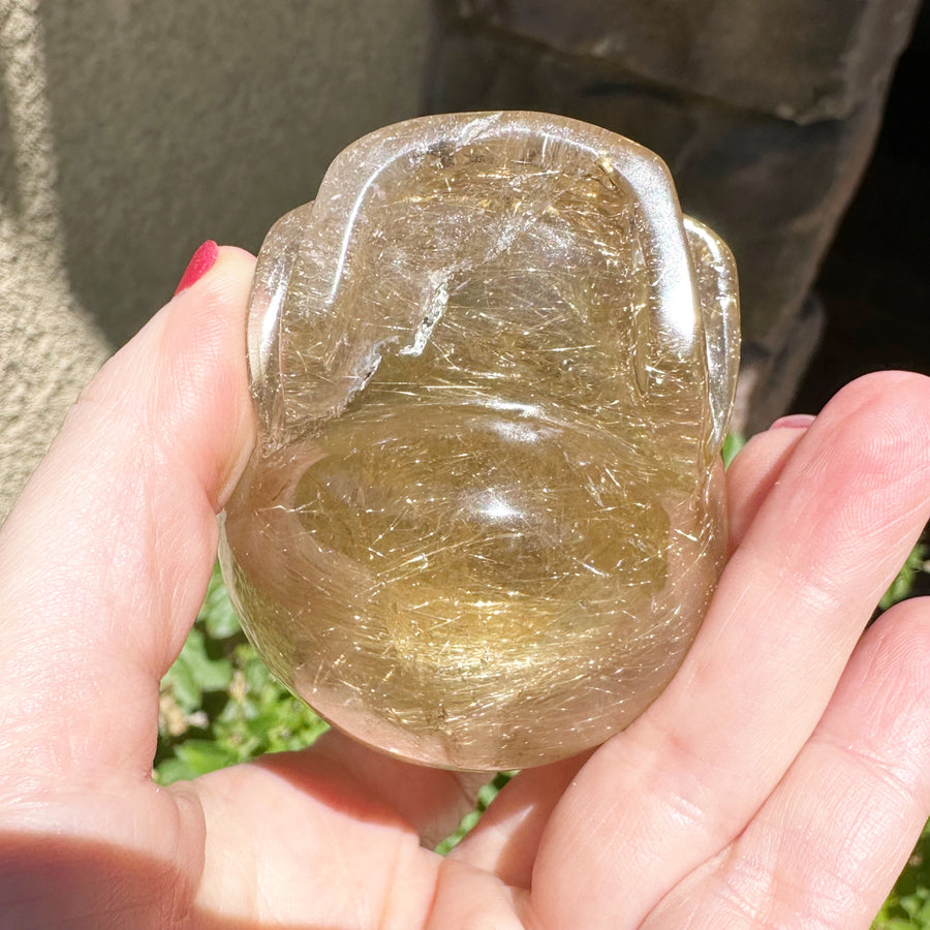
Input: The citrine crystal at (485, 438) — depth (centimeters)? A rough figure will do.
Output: 16 centimeters
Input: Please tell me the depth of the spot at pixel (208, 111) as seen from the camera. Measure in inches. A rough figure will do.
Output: 9 inches
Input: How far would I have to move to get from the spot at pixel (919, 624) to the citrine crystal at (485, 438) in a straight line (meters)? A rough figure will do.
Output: 0.05 meters
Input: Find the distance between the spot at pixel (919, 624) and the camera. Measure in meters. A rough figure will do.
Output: 0.18 meters
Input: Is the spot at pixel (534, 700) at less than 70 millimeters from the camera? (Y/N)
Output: N
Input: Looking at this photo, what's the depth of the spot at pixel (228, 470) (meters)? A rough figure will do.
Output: 0.16 meters
